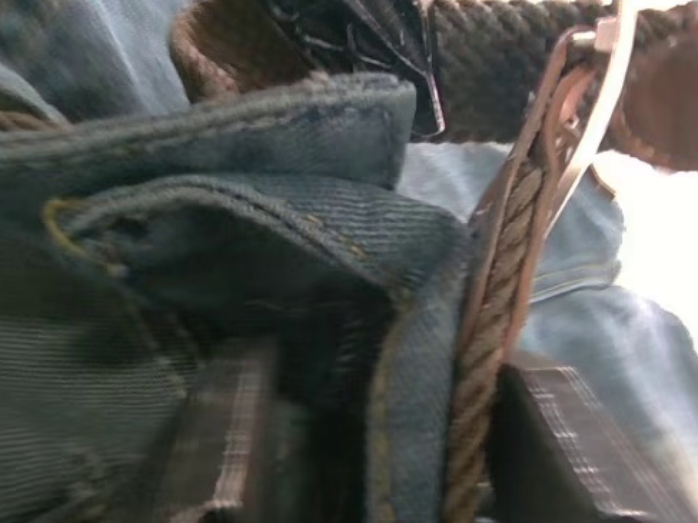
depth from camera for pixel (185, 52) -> 10.8 centimetres
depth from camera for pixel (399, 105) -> 8.6 centimetres
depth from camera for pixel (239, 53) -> 10.8 centimetres
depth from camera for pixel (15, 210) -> 7.7 centimetres
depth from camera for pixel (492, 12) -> 10.4 centimetres
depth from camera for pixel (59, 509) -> 8.7 centimetres
